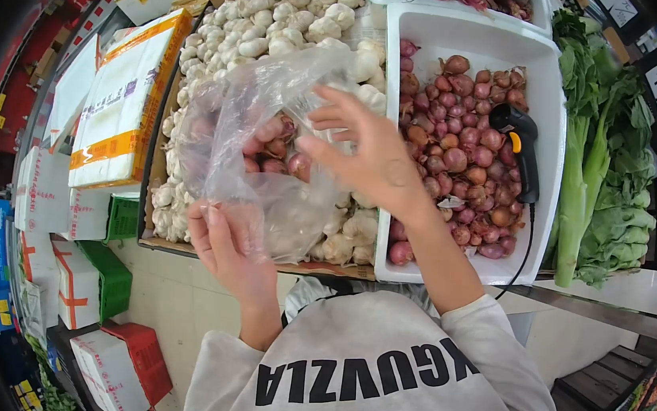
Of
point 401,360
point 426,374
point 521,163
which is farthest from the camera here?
point 521,163

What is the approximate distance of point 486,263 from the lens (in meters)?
0.36

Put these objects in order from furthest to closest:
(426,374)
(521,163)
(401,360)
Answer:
(521,163)
(401,360)
(426,374)

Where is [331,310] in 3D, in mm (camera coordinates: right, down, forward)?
(4, 151, 333)

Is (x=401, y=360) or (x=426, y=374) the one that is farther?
(x=401, y=360)

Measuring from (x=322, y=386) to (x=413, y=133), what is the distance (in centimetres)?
36.1

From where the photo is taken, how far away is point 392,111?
0.28 m

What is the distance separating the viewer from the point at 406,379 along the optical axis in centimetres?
17.2

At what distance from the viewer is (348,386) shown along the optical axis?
0.587 ft

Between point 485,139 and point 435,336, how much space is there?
304 mm

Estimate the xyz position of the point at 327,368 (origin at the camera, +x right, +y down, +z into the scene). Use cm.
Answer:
(-0.3, 15.8, 20.1)

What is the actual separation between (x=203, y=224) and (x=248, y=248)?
44 millimetres

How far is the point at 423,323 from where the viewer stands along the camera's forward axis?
0.25 m

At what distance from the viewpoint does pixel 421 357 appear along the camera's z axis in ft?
0.65

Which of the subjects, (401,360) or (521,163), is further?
(521,163)

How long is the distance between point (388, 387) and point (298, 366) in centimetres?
9.3

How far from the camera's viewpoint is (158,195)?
1.433ft

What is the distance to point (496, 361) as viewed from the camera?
16.8cm

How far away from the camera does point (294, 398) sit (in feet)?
0.55

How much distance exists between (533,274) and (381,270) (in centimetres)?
27.0

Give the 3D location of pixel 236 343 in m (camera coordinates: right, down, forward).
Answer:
(-0.123, 0.177, 0.268)

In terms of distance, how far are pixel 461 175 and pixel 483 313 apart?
236mm
